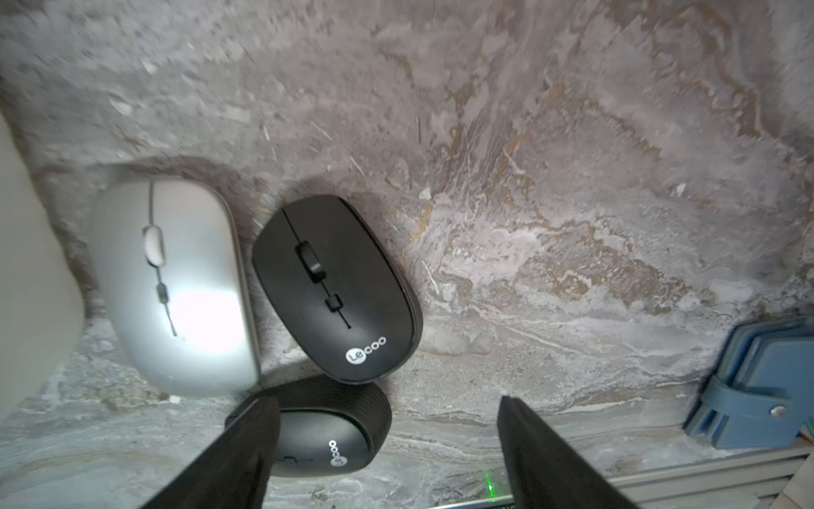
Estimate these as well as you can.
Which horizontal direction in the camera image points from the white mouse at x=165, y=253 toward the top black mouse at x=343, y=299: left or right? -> right
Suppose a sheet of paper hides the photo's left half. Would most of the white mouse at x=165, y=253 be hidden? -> yes
